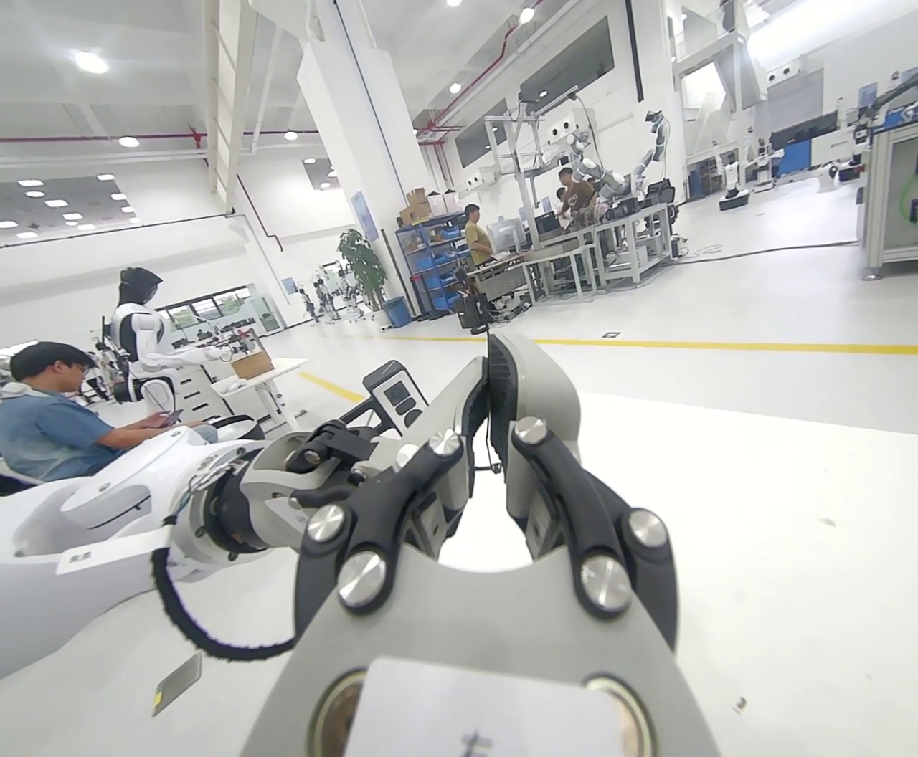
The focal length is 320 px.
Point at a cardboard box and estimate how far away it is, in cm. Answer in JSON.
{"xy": [249, 366], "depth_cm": 254.4}
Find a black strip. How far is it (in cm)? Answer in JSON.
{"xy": [639, 95], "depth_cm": 539.4}
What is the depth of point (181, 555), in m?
0.188
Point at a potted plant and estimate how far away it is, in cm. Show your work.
Location: (355, 248)
Endpoints: (345, 231), (383, 298)
Size in the image = √((383 − 345)² + (298 − 231)²) = 77 px
True size ≈ 129.3 cm
Depth = focal length × true size / size in the image = 320 × 129.3 / 77 = 537.4 cm
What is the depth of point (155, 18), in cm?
413.9
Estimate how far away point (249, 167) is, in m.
6.174
